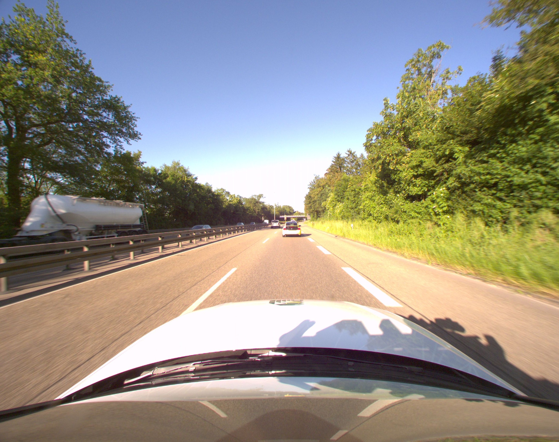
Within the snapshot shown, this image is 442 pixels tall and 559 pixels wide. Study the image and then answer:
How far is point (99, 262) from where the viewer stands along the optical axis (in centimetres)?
965

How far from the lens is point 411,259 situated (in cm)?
814

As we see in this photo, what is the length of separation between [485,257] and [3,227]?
2031 cm

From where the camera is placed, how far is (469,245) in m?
7.31

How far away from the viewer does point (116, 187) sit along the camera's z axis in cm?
3257

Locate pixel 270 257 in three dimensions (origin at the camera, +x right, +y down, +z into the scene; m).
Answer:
(-0.54, 1.56, 8.82)

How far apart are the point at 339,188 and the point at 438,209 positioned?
73.6 ft

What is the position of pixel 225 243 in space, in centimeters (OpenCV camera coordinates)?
(-404, 162, 1468)

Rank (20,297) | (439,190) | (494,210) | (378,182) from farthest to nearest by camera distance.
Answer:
1. (378,182)
2. (439,190)
3. (494,210)
4. (20,297)

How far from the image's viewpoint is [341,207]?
32039 millimetres

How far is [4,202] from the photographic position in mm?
10702

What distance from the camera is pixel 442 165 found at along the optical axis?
418 inches

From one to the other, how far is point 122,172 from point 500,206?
1446 inches

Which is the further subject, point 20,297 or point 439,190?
point 439,190

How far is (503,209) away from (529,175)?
152 cm

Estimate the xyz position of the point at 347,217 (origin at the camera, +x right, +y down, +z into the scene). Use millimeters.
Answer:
(8907, -325, 29076)

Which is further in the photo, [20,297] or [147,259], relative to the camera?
[147,259]

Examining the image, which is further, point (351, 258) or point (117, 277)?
point (351, 258)

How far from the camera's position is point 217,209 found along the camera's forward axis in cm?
6245

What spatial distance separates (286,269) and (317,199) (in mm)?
46189

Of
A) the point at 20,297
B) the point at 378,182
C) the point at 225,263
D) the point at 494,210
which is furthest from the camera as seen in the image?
the point at 378,182

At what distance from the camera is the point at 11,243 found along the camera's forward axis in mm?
10914

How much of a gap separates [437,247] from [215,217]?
2385 inches
